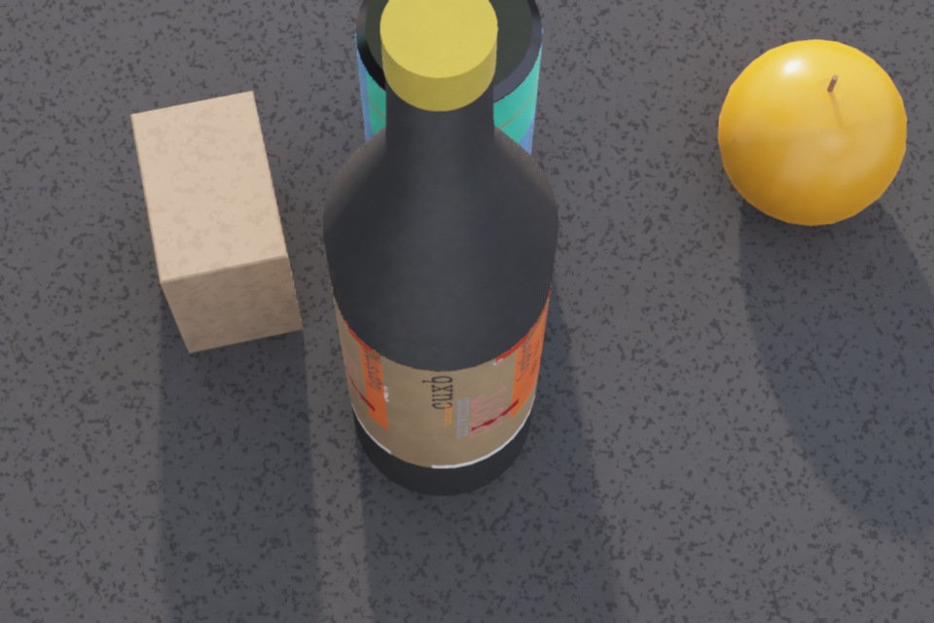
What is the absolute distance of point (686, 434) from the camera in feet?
2.26

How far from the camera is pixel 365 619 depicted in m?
0.66

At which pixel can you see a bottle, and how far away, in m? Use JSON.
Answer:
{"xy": [441, 260], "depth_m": 0.486}

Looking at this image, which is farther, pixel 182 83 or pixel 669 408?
pixel 182 83

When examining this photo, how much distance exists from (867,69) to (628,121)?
0.382 feet

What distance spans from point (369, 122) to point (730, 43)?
192 mm

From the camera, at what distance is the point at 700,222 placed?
728 mm

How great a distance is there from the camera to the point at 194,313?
66.5 cm

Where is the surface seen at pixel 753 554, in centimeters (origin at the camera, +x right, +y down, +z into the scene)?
(11.8, 10.0, 67.1)

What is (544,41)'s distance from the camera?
2.505 feet

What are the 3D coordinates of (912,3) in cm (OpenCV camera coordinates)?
(21.2, -14.7, 77.4)

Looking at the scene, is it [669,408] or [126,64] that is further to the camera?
[126,64]

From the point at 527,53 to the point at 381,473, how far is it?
18.6 centimetres

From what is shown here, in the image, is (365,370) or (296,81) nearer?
(365,370)

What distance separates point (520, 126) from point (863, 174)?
14.4 cm

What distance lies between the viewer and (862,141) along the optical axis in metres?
0.67

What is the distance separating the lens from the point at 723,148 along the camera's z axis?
0.70 m

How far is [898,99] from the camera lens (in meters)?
0.69
